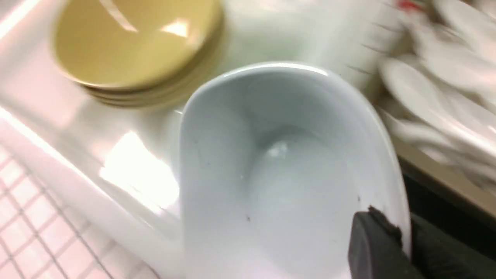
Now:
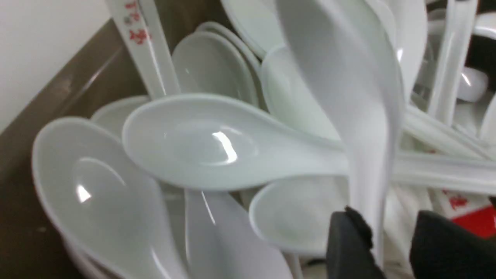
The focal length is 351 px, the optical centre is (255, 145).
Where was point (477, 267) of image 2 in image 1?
on the gripper
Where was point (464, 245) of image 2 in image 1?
on the gripper
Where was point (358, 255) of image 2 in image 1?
on the gripper
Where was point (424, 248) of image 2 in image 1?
on the gripper
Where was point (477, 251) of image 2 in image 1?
on the gripper
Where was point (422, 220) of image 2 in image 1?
on the gripper
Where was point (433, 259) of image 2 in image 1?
on the gripper
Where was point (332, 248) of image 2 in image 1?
on the gripper
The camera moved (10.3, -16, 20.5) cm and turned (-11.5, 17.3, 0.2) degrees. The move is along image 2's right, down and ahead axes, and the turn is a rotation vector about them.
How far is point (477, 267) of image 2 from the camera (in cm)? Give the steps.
In image 1: it moves with the camera, so can't triangulate
Depth by eye ≈ 8.3 cm
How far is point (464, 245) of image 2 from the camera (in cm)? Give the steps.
In image 1: it moves with the camera, so can't triangulate
Depth by eye ≈ 9.1 cm
